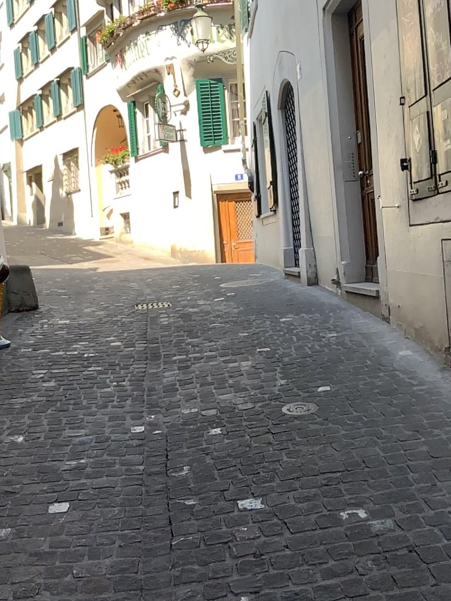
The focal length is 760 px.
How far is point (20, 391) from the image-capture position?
462cm

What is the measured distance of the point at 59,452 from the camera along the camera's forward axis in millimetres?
3668

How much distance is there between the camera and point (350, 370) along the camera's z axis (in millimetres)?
4594

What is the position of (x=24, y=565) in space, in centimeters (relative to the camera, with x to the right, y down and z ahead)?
(-69, 90, 265)

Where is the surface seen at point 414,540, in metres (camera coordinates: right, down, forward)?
(0.64, 0.80, 2.58)

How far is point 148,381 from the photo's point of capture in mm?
4713

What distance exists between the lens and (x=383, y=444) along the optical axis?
3403mm

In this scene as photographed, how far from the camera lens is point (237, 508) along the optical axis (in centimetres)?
294

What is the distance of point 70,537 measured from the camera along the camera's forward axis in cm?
284

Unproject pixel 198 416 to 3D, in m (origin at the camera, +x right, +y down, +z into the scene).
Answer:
(-0.14, 0.61, 4.02)

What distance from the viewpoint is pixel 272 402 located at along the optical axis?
414cm

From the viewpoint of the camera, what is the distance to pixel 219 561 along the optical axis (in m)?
2.59
